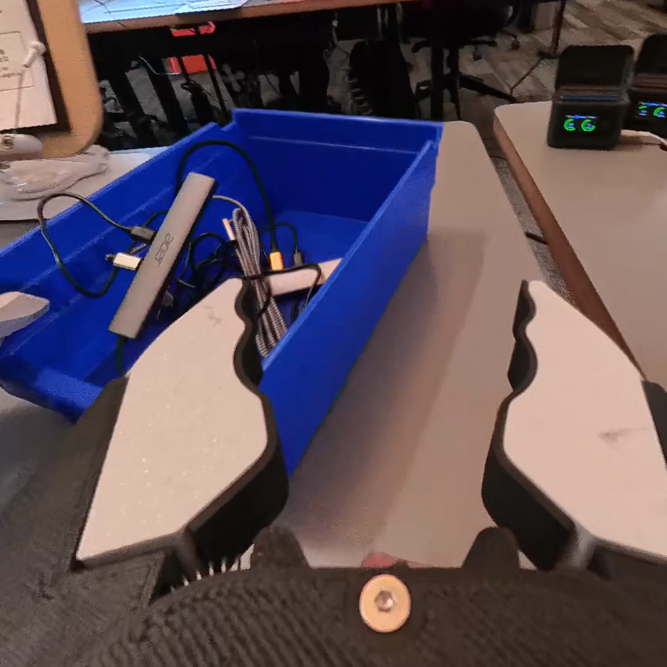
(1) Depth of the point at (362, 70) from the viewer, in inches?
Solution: About 61.7 inches
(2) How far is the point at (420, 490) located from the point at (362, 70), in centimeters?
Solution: About 172.5 centimeters
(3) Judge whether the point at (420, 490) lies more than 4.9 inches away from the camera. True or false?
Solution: True
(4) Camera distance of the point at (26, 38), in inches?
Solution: About 16.0 inches
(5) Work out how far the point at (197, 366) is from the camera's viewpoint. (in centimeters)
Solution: About 9.5 centimeters
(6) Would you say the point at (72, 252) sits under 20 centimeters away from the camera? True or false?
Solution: False
